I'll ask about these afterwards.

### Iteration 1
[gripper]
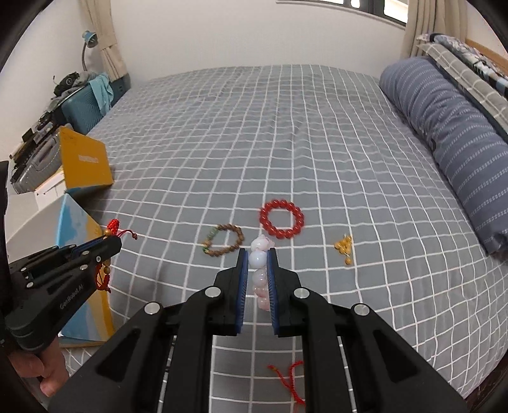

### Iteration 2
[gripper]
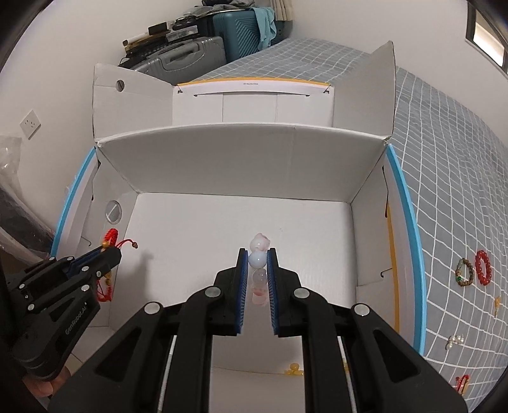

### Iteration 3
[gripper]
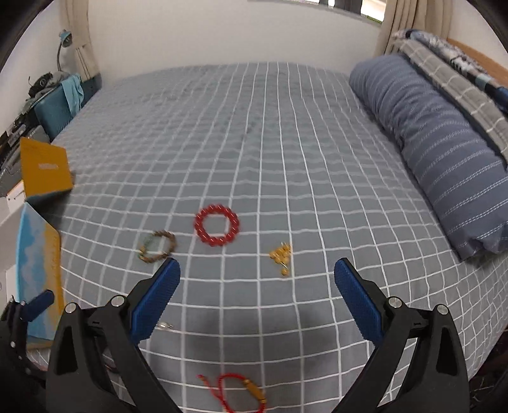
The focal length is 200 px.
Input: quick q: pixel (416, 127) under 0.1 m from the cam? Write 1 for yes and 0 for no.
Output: 0
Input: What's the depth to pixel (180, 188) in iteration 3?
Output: ~0.350 m
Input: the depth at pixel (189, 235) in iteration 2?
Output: ~0.242 m
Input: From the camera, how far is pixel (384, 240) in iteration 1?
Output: ~0.274 m
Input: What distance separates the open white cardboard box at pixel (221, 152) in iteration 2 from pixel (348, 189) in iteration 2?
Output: ~0.155 m
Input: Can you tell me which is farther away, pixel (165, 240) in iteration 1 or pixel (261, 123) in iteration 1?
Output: pixel (261, 123) in iteration 1
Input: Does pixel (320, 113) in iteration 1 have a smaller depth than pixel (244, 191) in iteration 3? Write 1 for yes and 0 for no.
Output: 0
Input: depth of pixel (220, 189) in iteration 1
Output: ~0.370 m
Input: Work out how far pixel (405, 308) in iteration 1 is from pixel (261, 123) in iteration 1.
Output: ~0.563 m
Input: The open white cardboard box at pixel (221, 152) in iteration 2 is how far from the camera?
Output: ~0.192 m
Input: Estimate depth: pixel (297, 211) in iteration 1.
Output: ~0.319 m
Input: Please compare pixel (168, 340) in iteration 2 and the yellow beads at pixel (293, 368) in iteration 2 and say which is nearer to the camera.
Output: pixel (168, 340) in iteration 2
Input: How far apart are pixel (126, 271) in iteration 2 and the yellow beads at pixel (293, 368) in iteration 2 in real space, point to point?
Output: ~0.249 m
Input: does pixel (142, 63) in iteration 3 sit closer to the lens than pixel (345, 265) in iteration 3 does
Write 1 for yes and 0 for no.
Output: 0
